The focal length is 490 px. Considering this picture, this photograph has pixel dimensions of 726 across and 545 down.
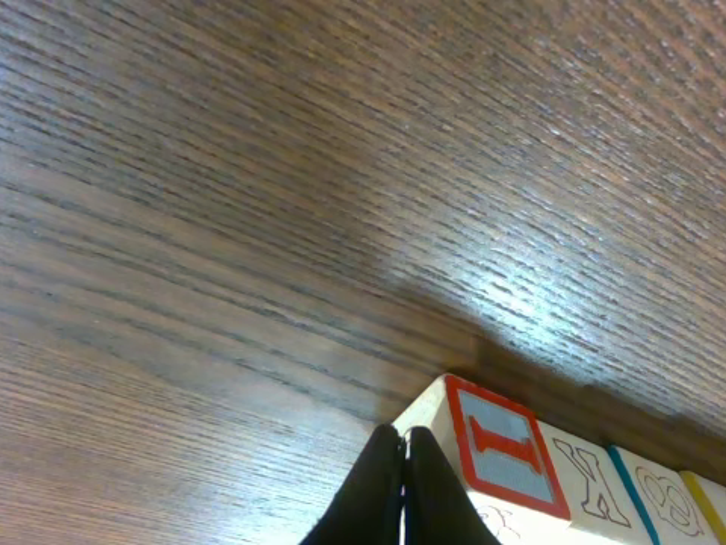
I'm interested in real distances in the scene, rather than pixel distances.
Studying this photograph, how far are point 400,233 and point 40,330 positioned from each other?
2.97 inches

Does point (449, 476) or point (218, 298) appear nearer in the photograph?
point (449, 476)

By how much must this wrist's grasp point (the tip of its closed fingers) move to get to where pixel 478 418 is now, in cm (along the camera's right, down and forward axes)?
(1.8, -0.2, 1.2)

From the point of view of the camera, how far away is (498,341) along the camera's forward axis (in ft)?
0.354

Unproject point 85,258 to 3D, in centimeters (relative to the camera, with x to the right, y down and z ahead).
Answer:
(-5.1, -0.3, 9.4)

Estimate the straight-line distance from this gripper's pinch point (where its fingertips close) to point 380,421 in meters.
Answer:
0.029

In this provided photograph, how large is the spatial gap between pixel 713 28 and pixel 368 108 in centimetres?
5.5

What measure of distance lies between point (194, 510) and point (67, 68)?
0.394 feet

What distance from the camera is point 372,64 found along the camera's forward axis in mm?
74

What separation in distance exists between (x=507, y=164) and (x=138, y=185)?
0.063 meters

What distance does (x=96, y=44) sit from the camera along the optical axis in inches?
2.87

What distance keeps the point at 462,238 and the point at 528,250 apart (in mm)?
14

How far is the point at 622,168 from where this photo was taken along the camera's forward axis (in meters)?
0.085

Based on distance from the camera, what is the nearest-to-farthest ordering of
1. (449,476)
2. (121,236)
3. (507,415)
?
1. (449,476)
2. (121,236)
3. (507,415)

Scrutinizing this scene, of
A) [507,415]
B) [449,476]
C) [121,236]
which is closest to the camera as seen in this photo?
[449,476]

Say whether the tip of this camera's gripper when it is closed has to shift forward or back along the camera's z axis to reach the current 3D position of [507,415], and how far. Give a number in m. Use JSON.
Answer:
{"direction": "forward", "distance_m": 0.019}

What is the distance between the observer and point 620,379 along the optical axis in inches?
4.59

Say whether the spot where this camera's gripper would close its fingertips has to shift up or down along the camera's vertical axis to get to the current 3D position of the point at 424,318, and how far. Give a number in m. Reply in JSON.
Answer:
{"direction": "up", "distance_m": 0.025}

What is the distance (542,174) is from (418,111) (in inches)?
1.00

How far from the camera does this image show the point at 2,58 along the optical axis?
0.074 metres

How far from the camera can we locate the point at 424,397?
0.377 ft

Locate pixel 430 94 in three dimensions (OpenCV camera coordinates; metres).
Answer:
(0.011, -0.028, 0.077)

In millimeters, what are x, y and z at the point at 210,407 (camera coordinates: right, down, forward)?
(-35, 32, 119)

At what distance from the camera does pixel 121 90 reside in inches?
3.02

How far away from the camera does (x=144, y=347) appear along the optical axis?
0.350ft

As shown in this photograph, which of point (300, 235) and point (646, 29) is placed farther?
point (300, 235)

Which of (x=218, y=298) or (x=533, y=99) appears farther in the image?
(x=218, y=298)
